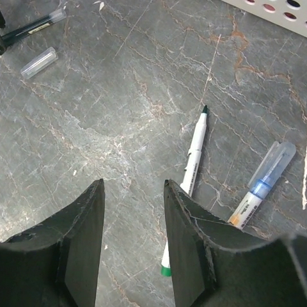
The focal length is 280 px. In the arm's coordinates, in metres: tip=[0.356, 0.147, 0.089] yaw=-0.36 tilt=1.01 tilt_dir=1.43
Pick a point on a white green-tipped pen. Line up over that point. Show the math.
White green-tipped pen: pixel (190, 173)
Spot straight below the gripper: (167, 183)
Offset right in the picture ≈ 0.021 m
Offset up in the picture ≈ 0.008 m
Picture right, in the arm's axes = (cos(yaw), sin(yaw)) = (cos(-0.36), sin(-0.36)) = (0.936, -0.352)
Picture up, in the arm's axes = (-sin(yaw), cos(yaw)) = (0.352, 0.936)
Move = offset right · picture right + offset up · picture up = 0.021 · (0.936, -0.352) + 0.008 · (0.352, 0.936) = (0.022, 0.000) m
Target = tip + move = (0.356, 0.147) + (0.022, 0.000) = (0.378, 0.147) m
Length of the move = √(0.022² + 0.000²) = 0.022 m
Already lined up (within 0.02 m)? 0.022 ≥ 0.02, so no
